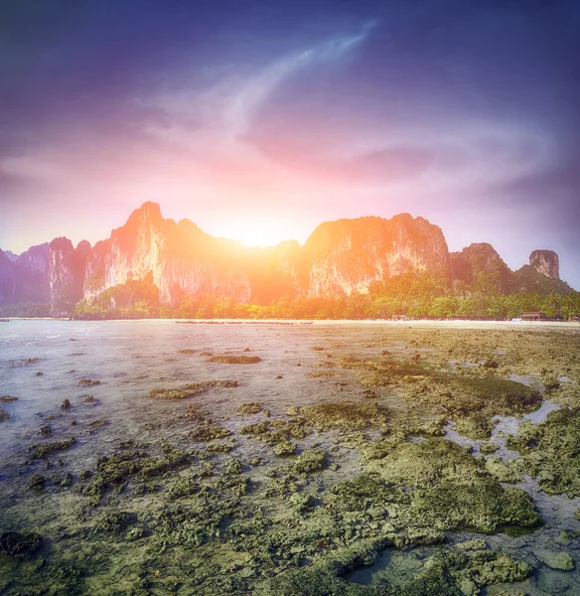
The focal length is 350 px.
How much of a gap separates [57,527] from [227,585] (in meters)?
3.97

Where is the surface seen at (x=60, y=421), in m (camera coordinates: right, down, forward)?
(-9.20, 4.95, 14.09)

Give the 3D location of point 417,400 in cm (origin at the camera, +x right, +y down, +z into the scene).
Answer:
(595, 479, 1642)

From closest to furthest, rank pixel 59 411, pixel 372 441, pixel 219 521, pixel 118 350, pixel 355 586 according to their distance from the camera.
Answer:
pixel 355 586
pixel 219 521
pixel 372 441
pixel 59 411
pixel 118 350

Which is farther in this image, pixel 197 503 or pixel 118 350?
pixel 118 350

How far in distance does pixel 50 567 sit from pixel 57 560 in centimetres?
19

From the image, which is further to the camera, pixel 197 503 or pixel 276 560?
pixel 197 503

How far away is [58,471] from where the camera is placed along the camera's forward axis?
9547mm

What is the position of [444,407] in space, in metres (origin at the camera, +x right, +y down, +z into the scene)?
(6.65, 4.73, 15.16)

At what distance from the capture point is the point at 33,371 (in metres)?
27.1

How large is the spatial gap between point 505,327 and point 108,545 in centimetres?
8829

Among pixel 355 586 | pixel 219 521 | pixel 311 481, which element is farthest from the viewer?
pixel 311 481

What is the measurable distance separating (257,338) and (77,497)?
5338 cm

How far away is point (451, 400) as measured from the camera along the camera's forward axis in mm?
15906

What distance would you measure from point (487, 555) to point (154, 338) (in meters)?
64.1

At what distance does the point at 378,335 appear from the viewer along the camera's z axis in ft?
206

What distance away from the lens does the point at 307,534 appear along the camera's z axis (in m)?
6.43

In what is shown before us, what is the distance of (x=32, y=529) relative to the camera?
683 centimetres

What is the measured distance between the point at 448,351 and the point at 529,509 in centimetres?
2968

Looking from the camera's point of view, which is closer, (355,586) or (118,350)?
(355,586)

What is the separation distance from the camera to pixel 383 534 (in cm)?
642

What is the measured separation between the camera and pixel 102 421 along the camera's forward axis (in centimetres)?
1398

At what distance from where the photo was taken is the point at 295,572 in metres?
5.50
